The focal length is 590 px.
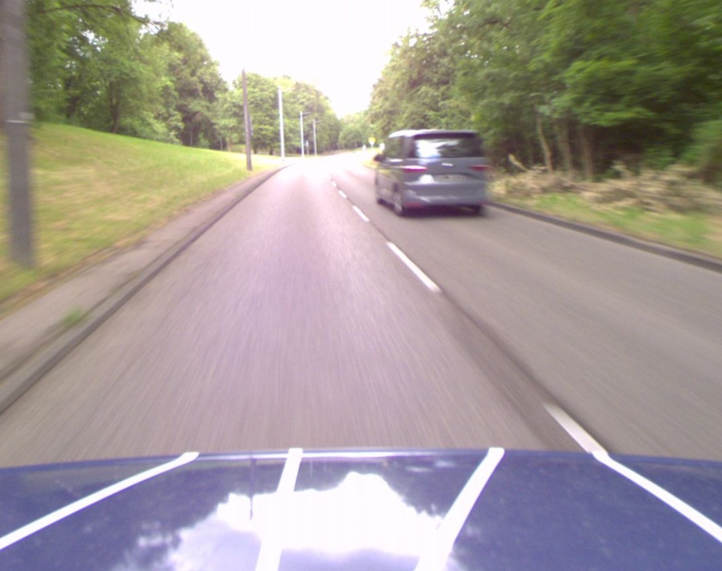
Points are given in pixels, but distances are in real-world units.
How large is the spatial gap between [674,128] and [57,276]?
47.8 ft

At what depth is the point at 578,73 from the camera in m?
15.4

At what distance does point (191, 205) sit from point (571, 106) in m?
10.9

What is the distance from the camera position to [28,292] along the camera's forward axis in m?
6.59

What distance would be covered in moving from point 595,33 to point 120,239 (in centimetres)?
1352

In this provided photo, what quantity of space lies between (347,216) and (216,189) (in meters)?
8.75

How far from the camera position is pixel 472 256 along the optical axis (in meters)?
9.25

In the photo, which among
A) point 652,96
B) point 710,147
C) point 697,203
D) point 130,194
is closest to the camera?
point 697,203

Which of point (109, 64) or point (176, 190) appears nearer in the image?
point (176, 190)

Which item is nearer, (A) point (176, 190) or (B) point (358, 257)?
(B) point (358, 257)

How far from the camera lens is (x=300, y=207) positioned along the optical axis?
16763 millimetres

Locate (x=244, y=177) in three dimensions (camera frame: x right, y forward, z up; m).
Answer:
(-6.22, 30.32, 5.64)

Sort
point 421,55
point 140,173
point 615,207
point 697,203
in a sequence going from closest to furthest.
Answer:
point 697,203 < point 615,207 < point 140,173 < point 421,55

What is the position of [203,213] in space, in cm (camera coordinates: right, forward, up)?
(-411, 1499, 185)

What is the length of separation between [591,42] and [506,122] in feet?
23.2

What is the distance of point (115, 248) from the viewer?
31.8ft

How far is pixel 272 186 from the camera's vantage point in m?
25.2

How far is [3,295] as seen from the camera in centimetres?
634

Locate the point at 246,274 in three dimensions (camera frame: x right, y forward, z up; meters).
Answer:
(-1.60, 8.15, 0.17)

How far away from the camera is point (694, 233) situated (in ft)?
29.9

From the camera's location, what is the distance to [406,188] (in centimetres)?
1131

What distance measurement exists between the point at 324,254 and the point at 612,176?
34.9 ft

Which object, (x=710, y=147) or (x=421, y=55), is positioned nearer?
(x=710, y=147)
